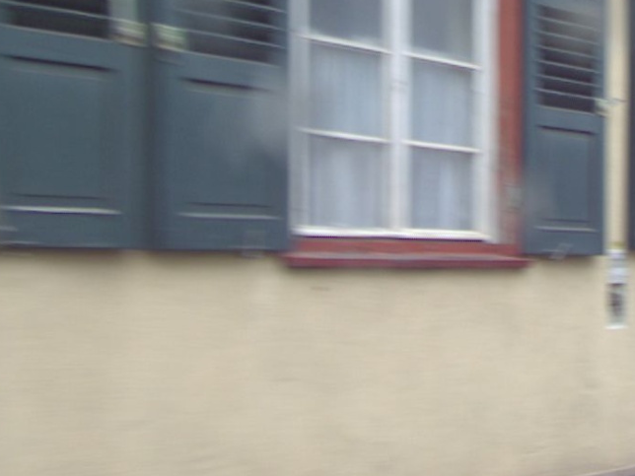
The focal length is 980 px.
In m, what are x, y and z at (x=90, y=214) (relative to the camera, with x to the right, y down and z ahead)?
(-0.61, -0.06, 2.74)

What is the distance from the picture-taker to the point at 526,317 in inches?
148

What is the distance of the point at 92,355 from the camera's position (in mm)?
2801

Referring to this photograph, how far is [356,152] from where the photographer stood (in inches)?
139

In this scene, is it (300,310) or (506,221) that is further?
(506,221)

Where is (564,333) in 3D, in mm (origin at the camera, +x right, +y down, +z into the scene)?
(1002, 373, 3870)

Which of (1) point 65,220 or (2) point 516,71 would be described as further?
(2) point 516,71

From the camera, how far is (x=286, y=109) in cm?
309

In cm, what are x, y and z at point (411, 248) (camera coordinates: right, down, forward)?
(35, 4, 355)

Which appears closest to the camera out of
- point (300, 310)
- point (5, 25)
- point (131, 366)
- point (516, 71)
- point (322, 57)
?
point (5, 25)

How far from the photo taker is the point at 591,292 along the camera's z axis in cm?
395

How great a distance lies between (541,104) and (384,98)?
0.65 meters

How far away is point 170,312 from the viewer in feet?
9.66

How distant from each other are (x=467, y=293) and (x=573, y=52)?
1044 millimetres

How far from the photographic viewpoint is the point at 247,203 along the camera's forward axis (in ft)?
9.99

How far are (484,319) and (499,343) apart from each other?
0.14 m

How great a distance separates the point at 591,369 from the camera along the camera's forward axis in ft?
12.9

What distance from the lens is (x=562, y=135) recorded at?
3.79 m

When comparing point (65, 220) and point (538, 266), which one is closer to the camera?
point (65, 220)

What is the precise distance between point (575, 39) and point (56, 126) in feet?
7.02

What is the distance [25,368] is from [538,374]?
1.98m

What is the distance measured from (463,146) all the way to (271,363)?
1.18 m

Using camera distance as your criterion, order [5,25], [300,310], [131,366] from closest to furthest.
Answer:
[5,25], [131,366], [300,310]
